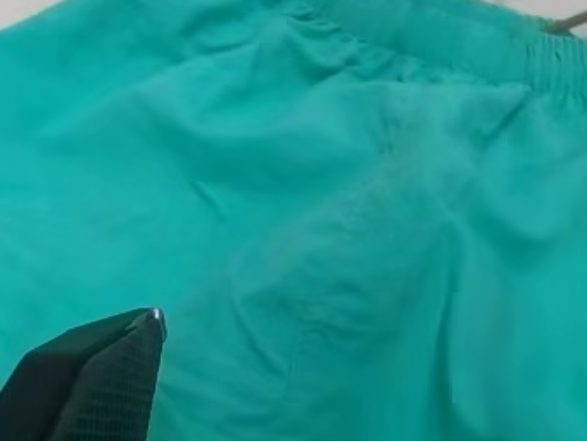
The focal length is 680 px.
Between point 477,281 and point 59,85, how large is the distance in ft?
0.496

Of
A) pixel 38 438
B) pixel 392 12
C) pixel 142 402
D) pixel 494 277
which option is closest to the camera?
pixel 38 438

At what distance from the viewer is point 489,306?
0.554ft

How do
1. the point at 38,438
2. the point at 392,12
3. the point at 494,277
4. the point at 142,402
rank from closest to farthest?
the point at 38,438
the point at 142,402
the point at 494,277
the point at 392,12

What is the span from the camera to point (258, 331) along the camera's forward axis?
17.0cm

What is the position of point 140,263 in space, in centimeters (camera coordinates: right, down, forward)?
(-4.2, 1.2, 19.2)

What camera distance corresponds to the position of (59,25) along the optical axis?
0.794ft

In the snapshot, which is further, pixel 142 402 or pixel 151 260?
pixel 151 260

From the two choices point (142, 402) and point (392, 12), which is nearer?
point (142, 402)

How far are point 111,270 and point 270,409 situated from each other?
6.3 centimetres

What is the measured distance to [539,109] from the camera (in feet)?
0.688

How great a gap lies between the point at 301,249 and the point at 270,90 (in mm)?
70

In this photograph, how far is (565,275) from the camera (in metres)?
0.175

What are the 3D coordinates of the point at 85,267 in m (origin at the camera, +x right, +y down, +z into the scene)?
(-0.057, 0.013, 0.192)

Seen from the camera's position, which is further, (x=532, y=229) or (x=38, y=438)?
(x=532, y=229)

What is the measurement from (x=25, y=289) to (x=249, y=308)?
0.206 ft

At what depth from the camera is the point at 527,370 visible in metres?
0.160

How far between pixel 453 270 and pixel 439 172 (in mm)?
31

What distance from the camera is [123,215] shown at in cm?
20.3

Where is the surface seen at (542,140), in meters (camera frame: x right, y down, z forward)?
(0.074, -0.024, 0.201)

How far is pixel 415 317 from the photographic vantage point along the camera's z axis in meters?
0.169

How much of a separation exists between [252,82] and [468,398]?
0.126 meters

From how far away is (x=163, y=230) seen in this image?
199 mm
